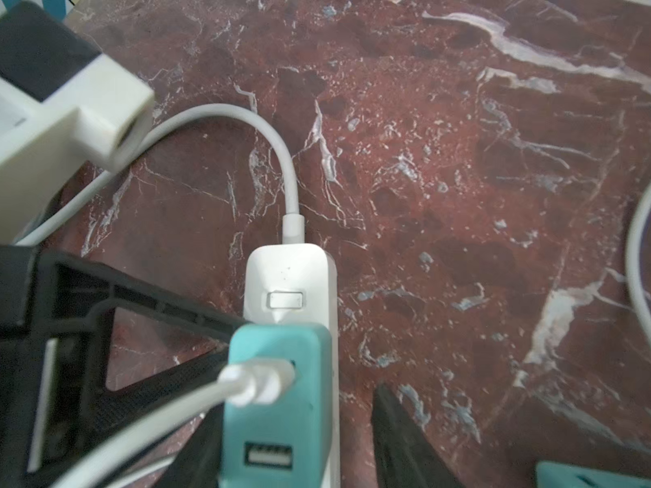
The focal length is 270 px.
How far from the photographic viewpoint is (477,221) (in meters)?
0.143

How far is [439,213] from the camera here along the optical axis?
14.7 cm

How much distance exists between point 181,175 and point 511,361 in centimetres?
20.9

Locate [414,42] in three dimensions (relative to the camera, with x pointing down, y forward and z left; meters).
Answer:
(-0.117, 0.175, -0.055)

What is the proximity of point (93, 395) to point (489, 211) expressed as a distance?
0.564 feet

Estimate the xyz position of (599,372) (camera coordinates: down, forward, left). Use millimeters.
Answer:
(48, 121, -109)

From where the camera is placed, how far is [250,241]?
0.161 metres

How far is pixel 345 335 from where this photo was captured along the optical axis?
0.139 meters

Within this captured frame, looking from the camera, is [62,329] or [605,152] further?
[605,152]

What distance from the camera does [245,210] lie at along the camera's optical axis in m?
0.166

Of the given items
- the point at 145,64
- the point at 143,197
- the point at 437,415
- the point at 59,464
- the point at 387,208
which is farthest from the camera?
the point at 145,64

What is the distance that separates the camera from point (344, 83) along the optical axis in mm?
176

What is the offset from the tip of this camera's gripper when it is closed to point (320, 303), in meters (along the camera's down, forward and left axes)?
(-0.025, 0.025, -0.005)

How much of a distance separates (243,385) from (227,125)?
0.562ft

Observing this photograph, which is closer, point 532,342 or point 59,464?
point 59,464

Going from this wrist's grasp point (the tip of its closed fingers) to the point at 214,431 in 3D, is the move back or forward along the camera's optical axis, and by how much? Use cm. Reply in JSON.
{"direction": "back", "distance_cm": 2.6}

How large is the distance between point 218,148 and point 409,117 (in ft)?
0.405

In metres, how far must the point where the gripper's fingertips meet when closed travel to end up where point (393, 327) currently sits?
0.058

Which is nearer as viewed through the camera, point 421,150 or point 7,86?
point 7,86

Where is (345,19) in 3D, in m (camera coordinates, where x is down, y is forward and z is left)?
(-0.145, 0.189, -0.013)

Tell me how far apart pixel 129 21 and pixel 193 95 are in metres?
0.125

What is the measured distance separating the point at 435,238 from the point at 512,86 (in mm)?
91

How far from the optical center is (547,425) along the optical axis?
0.391 ft

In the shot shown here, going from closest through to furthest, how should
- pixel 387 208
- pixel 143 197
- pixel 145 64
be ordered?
1. pixel 387 208
2. pixel 143 197
3. pixel 145 64

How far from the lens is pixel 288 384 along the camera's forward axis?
0.068 meters

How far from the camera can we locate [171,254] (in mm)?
167

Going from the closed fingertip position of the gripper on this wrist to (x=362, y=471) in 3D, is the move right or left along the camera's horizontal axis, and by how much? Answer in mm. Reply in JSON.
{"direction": "right", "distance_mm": 23}
